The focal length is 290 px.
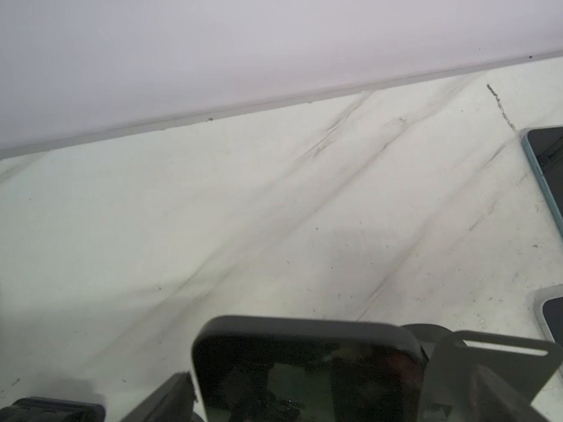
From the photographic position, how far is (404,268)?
24.4cm

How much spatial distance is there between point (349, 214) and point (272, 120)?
143mm

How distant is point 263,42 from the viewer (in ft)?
1.06

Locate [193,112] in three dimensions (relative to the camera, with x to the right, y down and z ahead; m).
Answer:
(-0.104, -0.112, 0.383)

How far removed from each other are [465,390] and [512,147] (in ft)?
0.87

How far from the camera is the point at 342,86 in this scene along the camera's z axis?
1.181 feet

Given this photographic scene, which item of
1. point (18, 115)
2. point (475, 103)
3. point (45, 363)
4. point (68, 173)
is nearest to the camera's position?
point (45, 363)

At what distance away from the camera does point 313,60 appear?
0.34m

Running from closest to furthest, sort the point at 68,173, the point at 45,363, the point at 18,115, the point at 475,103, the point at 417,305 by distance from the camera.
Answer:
the point at 417,305 < the point at 45,363 < the point at 475,103 < the point at 68,173 < the point at 18,115

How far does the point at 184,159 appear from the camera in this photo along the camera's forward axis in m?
0.34

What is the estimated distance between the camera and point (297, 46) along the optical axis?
0.33 metres

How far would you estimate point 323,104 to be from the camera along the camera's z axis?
344 mm

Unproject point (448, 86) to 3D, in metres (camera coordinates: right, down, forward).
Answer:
(0.205, -0.142, 0.328)

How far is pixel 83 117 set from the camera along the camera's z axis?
0.39 metres

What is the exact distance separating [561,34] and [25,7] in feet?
1.94

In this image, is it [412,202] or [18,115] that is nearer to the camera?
[412,202]

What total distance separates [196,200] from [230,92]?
0.14 metres

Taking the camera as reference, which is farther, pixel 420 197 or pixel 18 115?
pixel 18 115

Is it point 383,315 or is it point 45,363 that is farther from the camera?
point 45,363

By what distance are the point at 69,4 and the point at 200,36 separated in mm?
105

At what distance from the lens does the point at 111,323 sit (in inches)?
10.62

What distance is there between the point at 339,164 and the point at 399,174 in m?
0.06

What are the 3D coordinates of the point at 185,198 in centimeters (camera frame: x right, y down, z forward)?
(-9.4, -1.1, 31.5)
